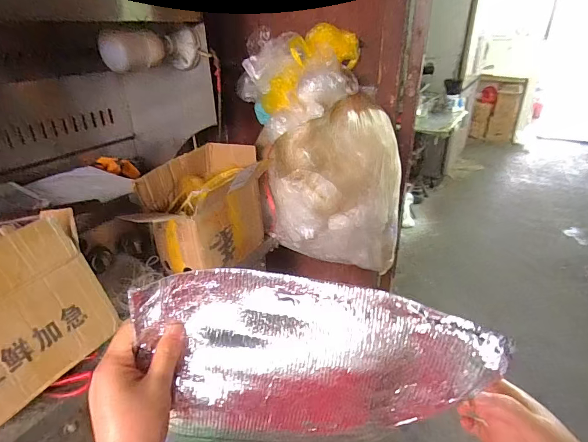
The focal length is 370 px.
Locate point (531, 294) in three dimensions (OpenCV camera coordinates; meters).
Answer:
(1.315, 0.406, 2.034)

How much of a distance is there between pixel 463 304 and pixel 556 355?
0.508 metres

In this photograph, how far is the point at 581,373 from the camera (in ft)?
5.404

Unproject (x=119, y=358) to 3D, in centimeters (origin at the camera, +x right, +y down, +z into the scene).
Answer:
(-12.1, 9.6, 25.7)

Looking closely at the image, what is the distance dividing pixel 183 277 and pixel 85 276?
434 millimetres

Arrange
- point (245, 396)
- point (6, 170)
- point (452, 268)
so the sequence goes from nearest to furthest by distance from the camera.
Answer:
1. point (245, 396)
2. point (6, 170)
3. point (452, 268)

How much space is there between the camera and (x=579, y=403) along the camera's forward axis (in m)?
1.533

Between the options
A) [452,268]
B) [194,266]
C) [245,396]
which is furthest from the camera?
[452,268]

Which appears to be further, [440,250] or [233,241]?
[440,250]

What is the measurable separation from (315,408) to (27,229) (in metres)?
0.501

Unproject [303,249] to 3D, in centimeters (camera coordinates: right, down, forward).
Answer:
(2.7, 8.1, 103.4)

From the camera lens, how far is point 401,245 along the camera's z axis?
2669 mm

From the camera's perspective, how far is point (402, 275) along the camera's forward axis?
2.198 metres

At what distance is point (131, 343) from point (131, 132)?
1.031 metres

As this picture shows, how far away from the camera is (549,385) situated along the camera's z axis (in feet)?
5.285

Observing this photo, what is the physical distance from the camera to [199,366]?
0.925 feet

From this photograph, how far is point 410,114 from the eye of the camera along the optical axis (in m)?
0.998

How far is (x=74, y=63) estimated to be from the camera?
3.120 ft

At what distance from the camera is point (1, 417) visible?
51.4 centimetres

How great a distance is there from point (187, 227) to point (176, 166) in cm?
18.8

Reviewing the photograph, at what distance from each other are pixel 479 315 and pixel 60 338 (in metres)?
2.047

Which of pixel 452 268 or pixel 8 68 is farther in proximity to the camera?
pixel 452 268

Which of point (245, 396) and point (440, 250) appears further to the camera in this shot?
point (440, 250)
